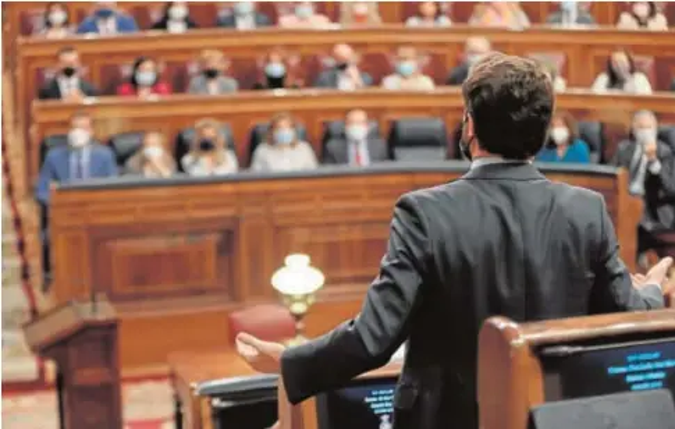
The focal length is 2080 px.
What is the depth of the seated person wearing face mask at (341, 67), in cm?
1160.3
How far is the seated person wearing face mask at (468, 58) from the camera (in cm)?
1159.7
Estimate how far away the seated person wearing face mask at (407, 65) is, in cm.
1162.3
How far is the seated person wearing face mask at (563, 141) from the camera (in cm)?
1007.4
